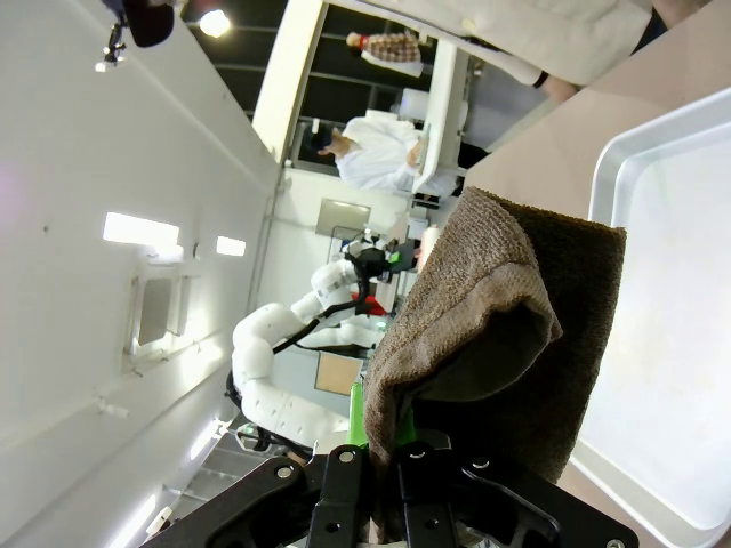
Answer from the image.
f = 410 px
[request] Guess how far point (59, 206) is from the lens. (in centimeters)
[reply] It's roughly 169.9 centimeters from the lens.
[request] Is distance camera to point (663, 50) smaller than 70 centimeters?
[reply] Yes.
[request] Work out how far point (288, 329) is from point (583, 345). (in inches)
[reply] About 45.2 inches apart.
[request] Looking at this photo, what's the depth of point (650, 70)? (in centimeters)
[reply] 35.5 centimeters.
